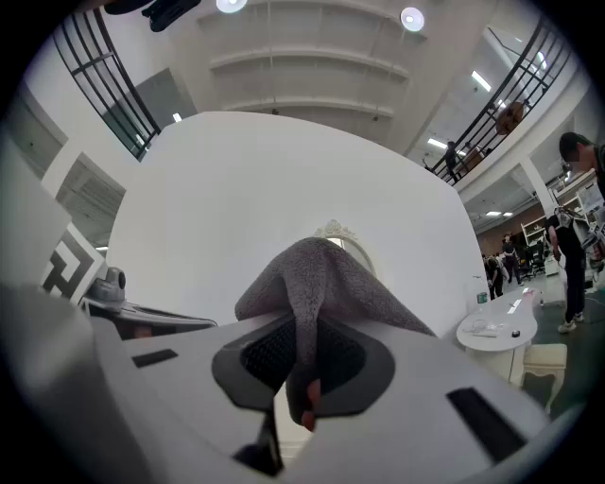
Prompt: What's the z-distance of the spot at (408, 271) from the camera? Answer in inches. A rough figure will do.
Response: Maybe 31 inches.

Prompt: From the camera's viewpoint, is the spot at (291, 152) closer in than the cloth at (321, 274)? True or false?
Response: False.

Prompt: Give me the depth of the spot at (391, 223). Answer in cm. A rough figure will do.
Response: I'd estimate 90 centimetres.

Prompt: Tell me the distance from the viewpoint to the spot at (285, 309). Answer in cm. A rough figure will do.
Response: I'd estimate 10 centimetres.

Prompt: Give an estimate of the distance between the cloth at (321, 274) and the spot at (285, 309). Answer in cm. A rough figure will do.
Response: Around 4 centimetres, point to point.

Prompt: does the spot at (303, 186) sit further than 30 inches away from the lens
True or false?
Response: True.

